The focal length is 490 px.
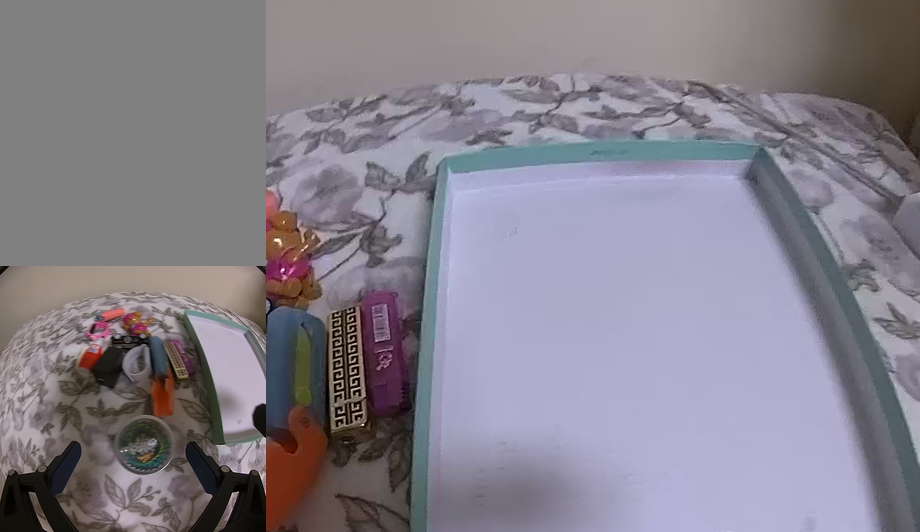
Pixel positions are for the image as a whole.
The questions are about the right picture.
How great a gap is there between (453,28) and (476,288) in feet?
1.09

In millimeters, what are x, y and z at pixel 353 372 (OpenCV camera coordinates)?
(-121, 51, 224)

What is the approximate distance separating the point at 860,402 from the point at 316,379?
0.954 feet

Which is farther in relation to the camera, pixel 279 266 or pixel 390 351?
pixel 279 266

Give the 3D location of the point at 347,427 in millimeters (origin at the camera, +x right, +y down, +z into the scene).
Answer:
(-116, 73, 202)

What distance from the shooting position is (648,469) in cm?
20.9

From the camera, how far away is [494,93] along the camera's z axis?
459mm

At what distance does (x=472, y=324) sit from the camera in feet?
0.86

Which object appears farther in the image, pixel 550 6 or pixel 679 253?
pixel 550 6

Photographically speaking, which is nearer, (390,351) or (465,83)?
(390,351)

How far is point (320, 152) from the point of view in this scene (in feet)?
1.33

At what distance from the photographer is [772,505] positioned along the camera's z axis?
0.20 metres

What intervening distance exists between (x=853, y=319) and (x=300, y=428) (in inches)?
11.67

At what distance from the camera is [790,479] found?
0.21 m

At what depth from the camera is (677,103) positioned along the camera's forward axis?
45.4 cm

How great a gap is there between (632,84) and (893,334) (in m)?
0.33

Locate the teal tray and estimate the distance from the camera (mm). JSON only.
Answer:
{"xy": [428, 323], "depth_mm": 229}

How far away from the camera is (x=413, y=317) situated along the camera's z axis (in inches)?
10.55
